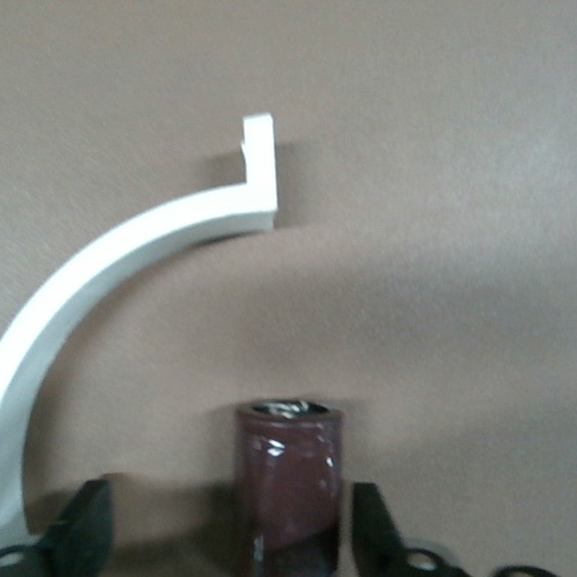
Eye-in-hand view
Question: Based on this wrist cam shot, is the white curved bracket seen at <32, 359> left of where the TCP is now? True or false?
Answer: True.

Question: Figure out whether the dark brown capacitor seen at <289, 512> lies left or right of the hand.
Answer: I'm going with right.

